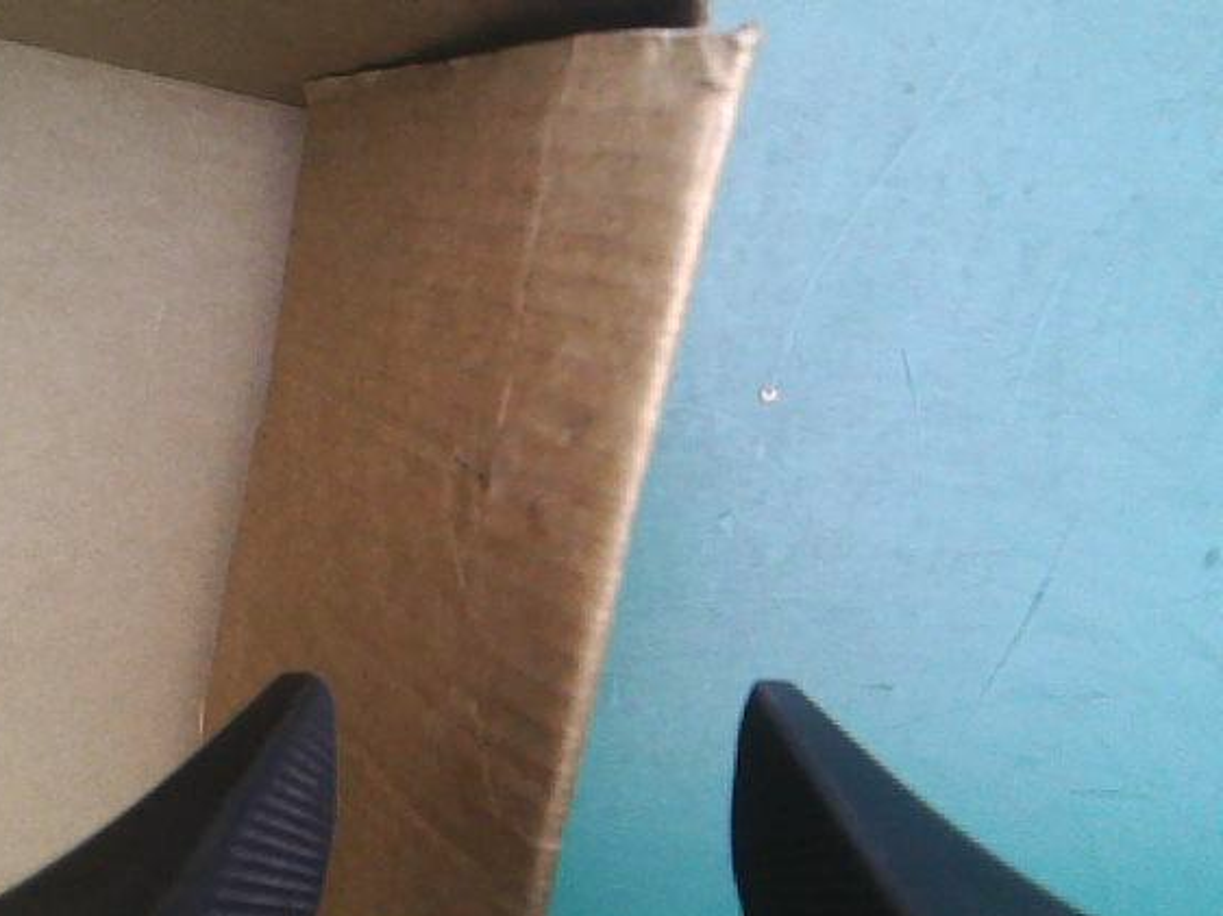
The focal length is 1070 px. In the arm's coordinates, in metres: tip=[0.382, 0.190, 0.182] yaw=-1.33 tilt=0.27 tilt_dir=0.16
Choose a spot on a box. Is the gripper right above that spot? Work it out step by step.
Box: pixel (157, 466)
Spot straight below the gripper: (536, 753)
Error right in the image ≈ -0.072 m
Error up in the image ≈ 0.023 m
Image right, in the arm's axes = (cos(yaw), sin(yaw)) = (cos(-1.33), sin(-1.33)) = (0.238, -0.971)
Image up, in the arm's axes = (-sin(yaw), cos(yaw)) = (0.971, 0.238)
Move = error right · image right + error up · image up = -0.072 · (0.238, -0.971) + 0.023 · (0.971, 0.238) = (0.005, 0.075) m
Target = tip + move = (0.382, 0.190) + (0.005, 0.075) = (0.387, 0.265) m
Length of the move = √(0.005² + 0.075²) = 0.075 m
Lined up (within 0.02 m)? 0.075 ≥ 0.02, so no
